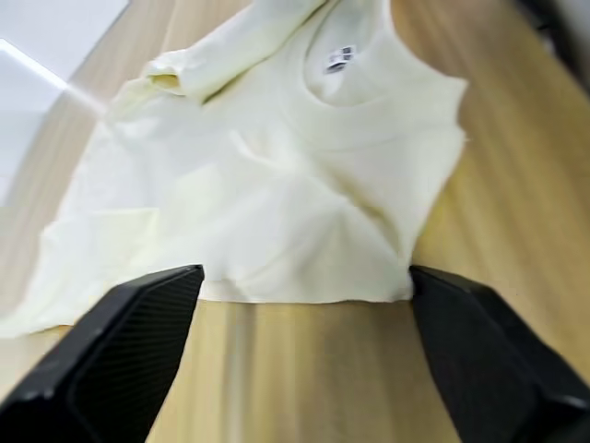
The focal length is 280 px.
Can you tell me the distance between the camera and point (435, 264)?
0.305 feet

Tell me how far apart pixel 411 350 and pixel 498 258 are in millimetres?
39

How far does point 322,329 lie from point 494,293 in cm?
6.2

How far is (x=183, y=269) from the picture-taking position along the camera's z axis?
9.0 cm

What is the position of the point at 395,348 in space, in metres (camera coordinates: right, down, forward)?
(0.032, 0.036, 0.094)

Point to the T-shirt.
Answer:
(277, 185)

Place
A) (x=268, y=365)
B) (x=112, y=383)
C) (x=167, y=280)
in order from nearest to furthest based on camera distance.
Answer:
(x=112, y=383), (x=167, y=280), (x=268, y=365)

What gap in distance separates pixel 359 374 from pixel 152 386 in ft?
0.214

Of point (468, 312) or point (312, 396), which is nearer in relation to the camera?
point (468, 312)

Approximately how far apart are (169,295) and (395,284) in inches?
2.75

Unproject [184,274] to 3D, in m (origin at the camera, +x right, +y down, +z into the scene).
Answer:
(-0.036, 0.010, 0.088)

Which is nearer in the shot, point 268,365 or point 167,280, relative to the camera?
point 167,280

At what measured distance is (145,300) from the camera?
0.066 metres

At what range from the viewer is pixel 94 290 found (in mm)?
204

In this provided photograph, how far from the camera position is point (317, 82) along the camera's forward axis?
147mm

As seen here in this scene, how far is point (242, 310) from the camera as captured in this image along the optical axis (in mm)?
132

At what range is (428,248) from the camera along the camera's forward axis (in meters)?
0.096

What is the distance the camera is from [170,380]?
0.077m
